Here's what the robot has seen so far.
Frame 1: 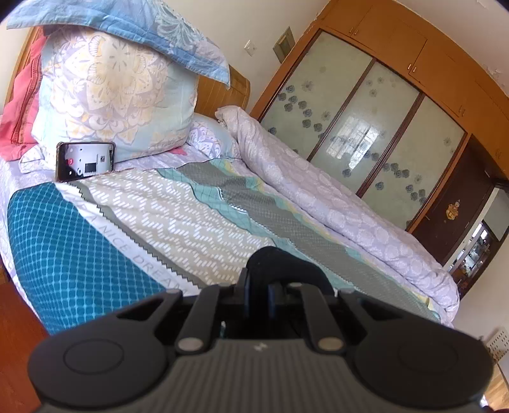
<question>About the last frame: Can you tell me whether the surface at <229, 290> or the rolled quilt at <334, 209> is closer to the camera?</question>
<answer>The surface at <229, 290>.</answer>
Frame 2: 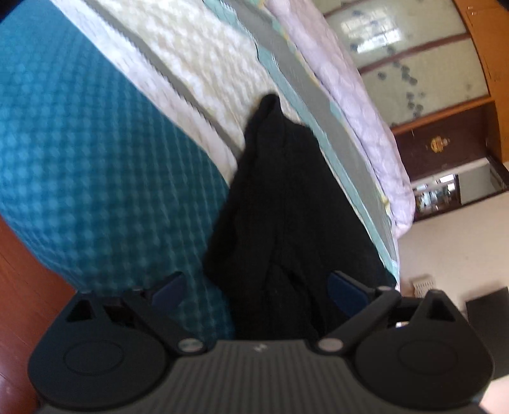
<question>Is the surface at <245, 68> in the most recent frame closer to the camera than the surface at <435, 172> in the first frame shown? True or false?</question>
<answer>True.</answer>
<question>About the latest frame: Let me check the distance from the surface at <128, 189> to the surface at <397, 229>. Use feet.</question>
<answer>Roughly 4.9ft.</answer>
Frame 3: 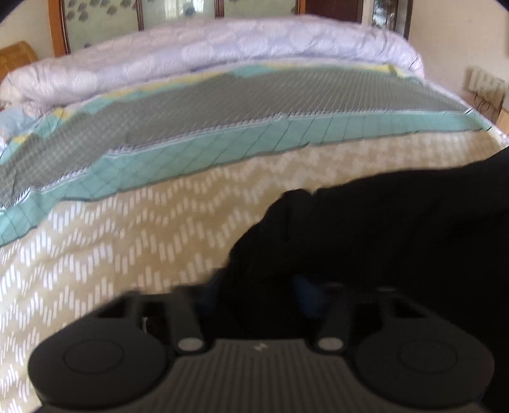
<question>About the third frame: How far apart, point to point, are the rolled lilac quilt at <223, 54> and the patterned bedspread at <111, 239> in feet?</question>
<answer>Roughly 2.3ft.</answer>
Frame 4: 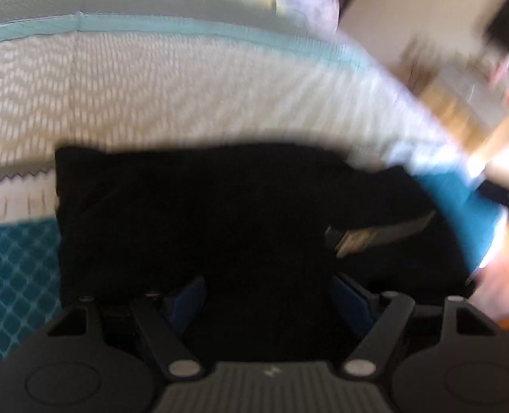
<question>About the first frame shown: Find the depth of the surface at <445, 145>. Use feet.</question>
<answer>Roughly 5.8ft.</answer>
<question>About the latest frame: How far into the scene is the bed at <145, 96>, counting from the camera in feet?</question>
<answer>Roughly 0.9ft.</answer>
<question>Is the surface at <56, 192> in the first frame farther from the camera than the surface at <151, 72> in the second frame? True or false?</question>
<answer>True.</answer>
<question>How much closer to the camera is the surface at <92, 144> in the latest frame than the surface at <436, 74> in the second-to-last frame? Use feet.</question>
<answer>3.5ft.</answer>
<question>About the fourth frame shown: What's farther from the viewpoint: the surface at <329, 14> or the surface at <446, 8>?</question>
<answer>The surface at <446, 8>.</answer>
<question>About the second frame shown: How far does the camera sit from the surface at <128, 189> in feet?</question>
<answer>Roughly 0.5ft.</answer>
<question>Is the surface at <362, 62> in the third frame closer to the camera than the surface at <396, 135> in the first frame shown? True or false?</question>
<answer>True.</answer>
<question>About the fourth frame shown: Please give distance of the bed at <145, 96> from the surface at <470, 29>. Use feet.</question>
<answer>Roughly 6.2ft.</answer>
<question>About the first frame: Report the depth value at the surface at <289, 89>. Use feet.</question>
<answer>Roughly 6.8ft.</answer>
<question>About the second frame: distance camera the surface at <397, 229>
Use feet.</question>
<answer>Roughly 4.3ft.</answer>
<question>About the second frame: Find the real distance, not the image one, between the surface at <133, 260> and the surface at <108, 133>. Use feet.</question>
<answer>Roughly 0.3ft.</answer>
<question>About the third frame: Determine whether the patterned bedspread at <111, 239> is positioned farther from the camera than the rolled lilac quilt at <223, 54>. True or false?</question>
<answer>False.</answer>
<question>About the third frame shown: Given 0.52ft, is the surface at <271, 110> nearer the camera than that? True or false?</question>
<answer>False.</answer>
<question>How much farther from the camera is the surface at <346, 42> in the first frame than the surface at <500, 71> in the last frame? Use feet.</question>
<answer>2.5ft.</answer>
